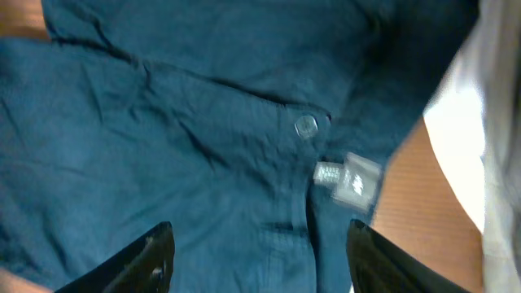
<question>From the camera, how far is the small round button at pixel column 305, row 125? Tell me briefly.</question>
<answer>230 mm from the camera.</answer>
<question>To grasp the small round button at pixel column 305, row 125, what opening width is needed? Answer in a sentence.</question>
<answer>I'd say 19 mm.</answer>
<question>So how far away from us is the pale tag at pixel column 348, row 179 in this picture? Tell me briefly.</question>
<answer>217 mm, roughly.</answer>
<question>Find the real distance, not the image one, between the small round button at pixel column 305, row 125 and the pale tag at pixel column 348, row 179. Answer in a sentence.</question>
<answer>It comes to 58 mm.</answer>
